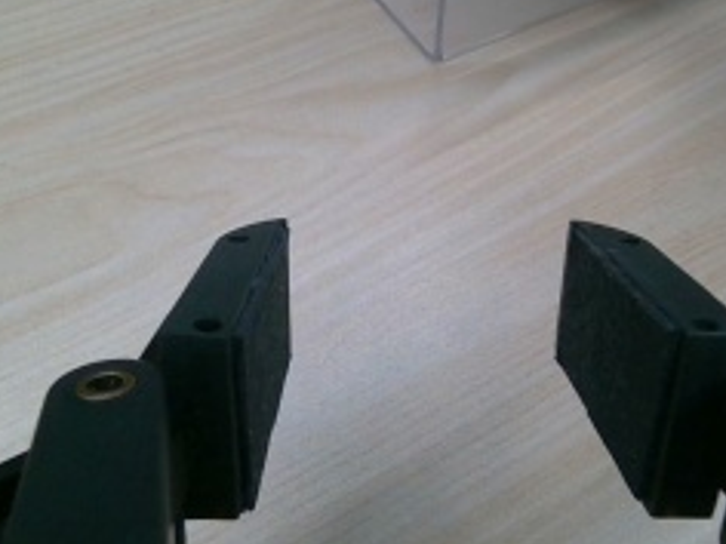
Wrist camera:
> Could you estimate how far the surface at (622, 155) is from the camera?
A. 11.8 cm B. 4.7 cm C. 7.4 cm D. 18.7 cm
D.
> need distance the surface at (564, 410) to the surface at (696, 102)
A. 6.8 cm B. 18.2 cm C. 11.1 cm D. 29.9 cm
C.
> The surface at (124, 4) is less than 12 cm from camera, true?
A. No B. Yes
A.
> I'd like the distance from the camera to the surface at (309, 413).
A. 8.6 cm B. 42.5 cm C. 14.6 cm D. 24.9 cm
C.
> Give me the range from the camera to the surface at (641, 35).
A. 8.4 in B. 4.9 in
A.
